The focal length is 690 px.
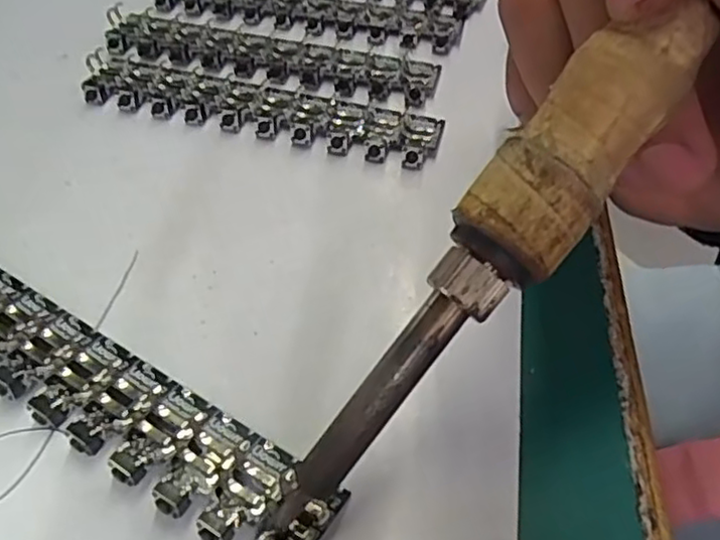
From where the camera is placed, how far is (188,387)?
0.149 m

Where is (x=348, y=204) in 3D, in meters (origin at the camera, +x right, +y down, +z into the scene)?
(-0.003, -0.018, 0.190)

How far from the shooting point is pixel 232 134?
206 mm

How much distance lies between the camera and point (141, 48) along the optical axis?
0.227 m

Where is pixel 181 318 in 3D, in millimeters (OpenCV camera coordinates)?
(-42, 12, 163)

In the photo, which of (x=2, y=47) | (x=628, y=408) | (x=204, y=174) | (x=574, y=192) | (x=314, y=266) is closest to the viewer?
(x=574, y=192)

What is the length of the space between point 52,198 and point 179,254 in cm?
4.2

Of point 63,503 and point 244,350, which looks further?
point 244,350

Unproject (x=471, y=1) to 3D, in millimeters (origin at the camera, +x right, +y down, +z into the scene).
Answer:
(39, -95, 250)

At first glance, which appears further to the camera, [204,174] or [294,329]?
[204,174]

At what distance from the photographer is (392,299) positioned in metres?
0.167

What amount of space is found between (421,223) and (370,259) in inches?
0.75

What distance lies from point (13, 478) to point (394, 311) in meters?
0.088

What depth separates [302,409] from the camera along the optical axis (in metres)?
0.148

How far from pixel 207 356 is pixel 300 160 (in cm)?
7.1

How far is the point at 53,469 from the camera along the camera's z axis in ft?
0.443

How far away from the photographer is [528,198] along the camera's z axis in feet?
0.382

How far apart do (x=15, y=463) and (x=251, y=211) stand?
85mm

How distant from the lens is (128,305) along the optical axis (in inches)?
6.45

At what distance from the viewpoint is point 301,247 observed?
18.0 centimetres

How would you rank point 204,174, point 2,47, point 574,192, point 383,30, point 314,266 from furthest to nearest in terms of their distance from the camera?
point 2,47, point 383,30, point 204,174, point 314,266, point 574,192

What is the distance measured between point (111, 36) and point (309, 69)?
0.066 metres

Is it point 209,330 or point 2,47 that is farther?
point 2,47
